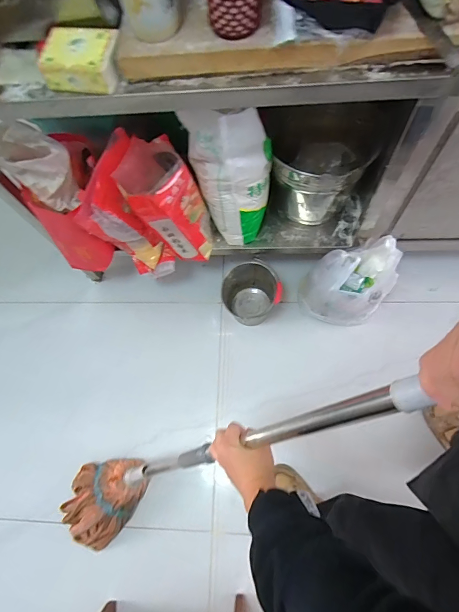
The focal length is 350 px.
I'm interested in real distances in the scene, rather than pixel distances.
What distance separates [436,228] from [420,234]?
0.162 feet

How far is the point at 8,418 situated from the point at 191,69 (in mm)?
1307

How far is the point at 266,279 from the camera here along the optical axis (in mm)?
1239

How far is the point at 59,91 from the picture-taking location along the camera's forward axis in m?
0.63

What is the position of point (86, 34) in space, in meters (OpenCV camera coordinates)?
(-0.245, -0.467, 0.600)

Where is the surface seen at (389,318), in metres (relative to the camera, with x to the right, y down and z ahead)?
(0.592, 0.046, 1.294)

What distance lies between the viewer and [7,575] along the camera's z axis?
108.2cm

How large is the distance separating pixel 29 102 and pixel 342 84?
0.57 meters

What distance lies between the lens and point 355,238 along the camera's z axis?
3.616ft

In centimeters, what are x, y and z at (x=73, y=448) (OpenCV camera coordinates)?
(-58.7, 53.6, 131.7)

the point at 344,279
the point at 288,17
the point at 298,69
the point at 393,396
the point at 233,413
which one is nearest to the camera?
the point at 393,396

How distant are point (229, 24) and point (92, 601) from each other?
4.899 feet

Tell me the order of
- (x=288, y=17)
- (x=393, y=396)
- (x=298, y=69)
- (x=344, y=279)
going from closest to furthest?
1. (x=393, y=396)
2. (x=288, y=17)
3. (x=298, y=69)
4. (x=344, y=279)

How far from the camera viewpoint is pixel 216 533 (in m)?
1.09

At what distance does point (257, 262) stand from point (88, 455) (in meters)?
0.96

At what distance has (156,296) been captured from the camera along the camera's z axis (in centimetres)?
140.4

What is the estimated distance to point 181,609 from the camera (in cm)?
107.5

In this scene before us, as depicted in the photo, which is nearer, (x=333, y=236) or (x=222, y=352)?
(x=333, y=236)

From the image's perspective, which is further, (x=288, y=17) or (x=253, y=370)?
(x=253, y=370)

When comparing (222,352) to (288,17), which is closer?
(288,17)

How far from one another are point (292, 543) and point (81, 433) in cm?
122.8

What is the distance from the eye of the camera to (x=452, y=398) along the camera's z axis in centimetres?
25.5

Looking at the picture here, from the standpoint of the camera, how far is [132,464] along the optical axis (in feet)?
3.62
